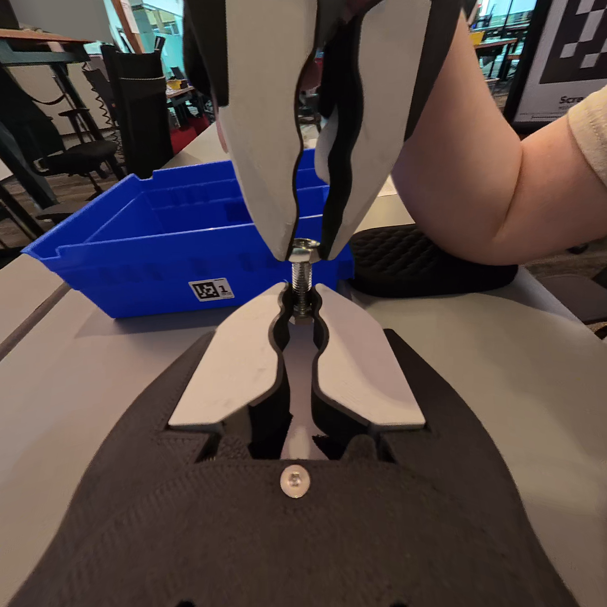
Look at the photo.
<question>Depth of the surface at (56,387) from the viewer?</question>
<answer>About 0.241 metres.</answer>
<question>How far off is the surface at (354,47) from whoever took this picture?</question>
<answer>About 0.083 metres.</answer>
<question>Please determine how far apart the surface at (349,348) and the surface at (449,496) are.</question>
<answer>About 0.044 metres.</answer>
